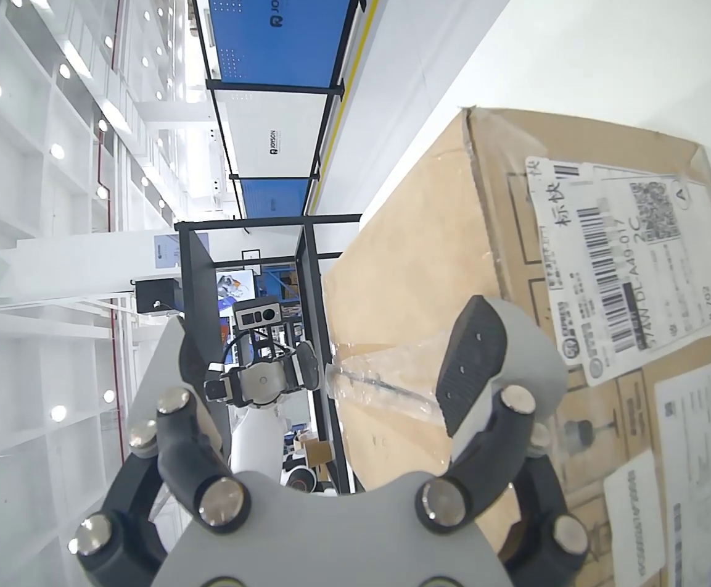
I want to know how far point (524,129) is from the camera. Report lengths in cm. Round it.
Close to 11cm.
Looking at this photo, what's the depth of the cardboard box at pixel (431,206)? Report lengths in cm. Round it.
Maybe 13cm.
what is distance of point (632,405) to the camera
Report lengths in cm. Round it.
10cm or so.
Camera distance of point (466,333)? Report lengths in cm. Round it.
10cm or so.
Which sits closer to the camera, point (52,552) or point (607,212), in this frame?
It's point (607,212).
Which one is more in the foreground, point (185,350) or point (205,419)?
I'd say point (205,419).
